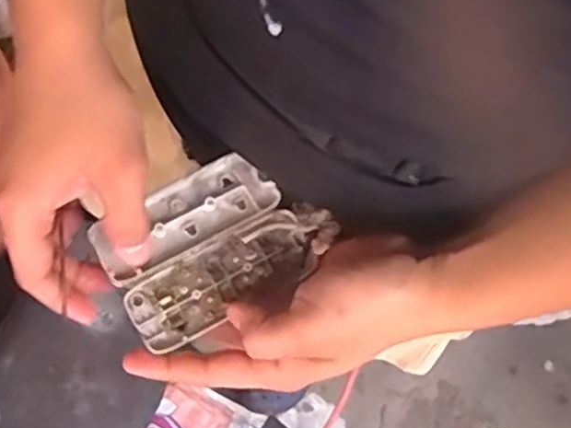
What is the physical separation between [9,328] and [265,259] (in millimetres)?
736

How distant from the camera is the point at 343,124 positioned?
353 mm

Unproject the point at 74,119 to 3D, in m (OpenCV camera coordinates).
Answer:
(-0.107, -0.047, 0.355)

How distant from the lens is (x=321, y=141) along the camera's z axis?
0.379 metres

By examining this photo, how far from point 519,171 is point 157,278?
203mm

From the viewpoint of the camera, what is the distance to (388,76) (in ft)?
1.041

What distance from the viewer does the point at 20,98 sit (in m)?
0.358

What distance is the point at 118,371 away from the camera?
38.36 inches

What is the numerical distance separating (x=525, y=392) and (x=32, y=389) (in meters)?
0.898

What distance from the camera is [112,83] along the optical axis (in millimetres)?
358

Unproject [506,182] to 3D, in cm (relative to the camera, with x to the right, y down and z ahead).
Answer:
(11.5, -1.5, 40.7)

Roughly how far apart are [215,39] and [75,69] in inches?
2.85

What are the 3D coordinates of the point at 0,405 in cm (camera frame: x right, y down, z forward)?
(-40.6, 27.1, 95.0)

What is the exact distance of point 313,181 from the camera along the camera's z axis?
412mm

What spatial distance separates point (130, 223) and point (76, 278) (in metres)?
0.072

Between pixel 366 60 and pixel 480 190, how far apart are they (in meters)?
0.131

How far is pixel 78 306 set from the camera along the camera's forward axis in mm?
394

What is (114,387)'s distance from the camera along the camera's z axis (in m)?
0.968
